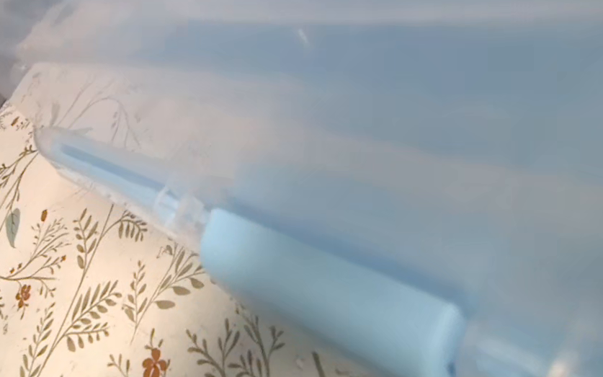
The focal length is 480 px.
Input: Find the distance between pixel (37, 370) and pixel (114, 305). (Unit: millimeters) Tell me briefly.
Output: Roughly 53 mm.
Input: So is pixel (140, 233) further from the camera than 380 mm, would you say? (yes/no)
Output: No.
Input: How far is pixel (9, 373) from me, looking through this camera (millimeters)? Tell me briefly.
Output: 218 mm or so.
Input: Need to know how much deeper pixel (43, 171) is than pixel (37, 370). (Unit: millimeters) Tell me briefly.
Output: About 88 mm.
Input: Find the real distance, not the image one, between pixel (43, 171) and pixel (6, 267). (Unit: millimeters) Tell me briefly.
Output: Approximately 66 mm.
